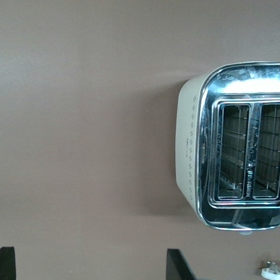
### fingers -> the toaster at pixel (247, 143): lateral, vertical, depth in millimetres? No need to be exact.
Right by 217 millimetres, up by 60 millimetres, forward by 222 millimetres.

